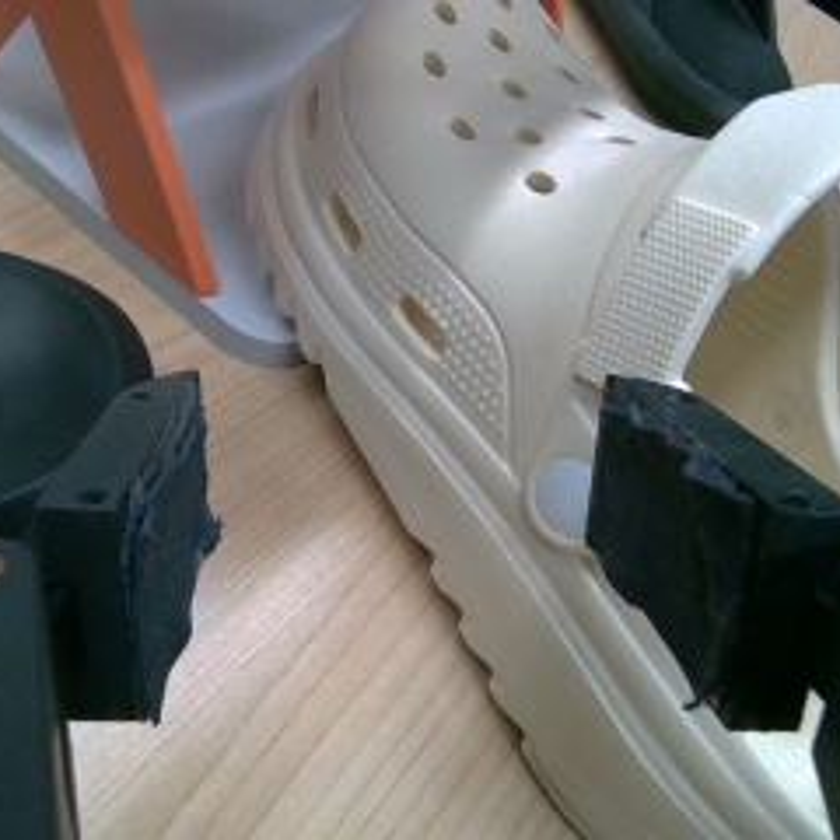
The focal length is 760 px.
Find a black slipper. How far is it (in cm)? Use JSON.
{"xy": [694, 47], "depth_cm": 36.7}
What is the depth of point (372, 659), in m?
0.184
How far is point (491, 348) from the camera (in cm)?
17.1
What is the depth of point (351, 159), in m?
0.196
